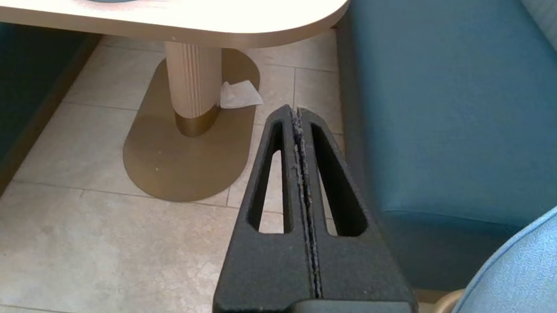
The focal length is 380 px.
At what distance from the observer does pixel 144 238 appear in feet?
3.180

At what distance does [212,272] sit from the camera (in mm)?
944

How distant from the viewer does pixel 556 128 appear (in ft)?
2.469

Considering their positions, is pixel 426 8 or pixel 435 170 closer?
pixel 435 170

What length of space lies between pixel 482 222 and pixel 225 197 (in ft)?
2.108

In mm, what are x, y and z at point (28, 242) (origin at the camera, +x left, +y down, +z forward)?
(633, 219, 926)

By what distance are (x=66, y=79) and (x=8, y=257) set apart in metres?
0.558

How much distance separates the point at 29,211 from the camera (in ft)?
3.180

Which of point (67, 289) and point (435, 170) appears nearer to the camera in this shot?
point (435, 170)

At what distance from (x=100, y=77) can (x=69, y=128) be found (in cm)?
24.0

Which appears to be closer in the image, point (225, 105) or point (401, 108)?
point (401, 108)

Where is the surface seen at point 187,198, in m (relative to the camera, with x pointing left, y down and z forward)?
(0.254, 0.115, 1.040)

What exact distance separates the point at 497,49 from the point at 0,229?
1.312 meters

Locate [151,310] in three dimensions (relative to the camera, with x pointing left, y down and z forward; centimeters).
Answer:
(29.3, 35.7, 87.3)

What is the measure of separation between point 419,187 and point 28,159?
1.047 m

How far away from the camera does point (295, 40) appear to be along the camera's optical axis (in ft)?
1.372

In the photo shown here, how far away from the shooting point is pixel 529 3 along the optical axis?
3.466 ft

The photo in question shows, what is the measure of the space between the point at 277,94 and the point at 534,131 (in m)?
0.787

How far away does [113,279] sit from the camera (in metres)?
0.902

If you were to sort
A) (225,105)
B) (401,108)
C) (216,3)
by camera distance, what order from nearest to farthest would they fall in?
(216,3) → (401,108) → (225,105)

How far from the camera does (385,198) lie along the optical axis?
65.2 centimetres

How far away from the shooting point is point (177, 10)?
0.388 metres

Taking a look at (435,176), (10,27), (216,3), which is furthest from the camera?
(10,27)
